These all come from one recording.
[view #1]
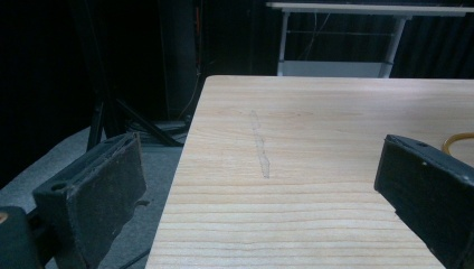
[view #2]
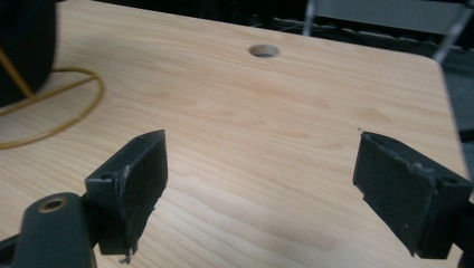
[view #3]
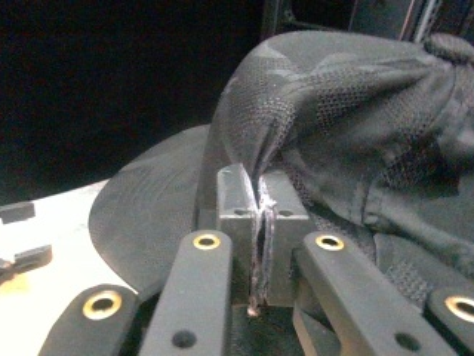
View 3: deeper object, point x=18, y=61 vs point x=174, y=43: Point x=174, y=43.
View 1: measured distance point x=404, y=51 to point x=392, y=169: 198.6 centimetres.
